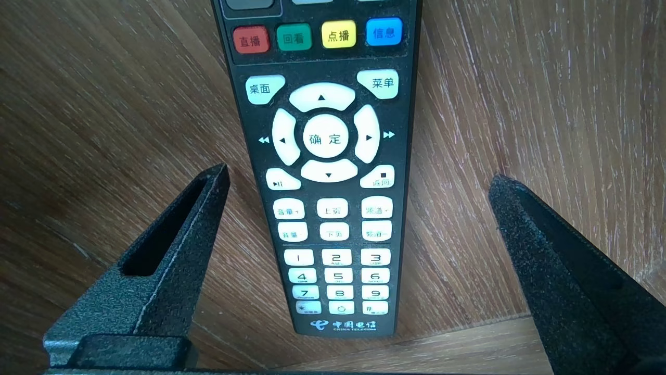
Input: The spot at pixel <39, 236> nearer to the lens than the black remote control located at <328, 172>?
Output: nope
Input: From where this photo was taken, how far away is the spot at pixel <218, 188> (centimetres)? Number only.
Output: 11.0
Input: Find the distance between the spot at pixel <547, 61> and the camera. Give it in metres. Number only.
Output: 0.104
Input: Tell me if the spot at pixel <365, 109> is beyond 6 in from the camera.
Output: nope
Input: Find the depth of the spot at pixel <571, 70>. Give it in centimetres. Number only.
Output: 10.6
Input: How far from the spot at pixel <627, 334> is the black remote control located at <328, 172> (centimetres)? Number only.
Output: 8.0
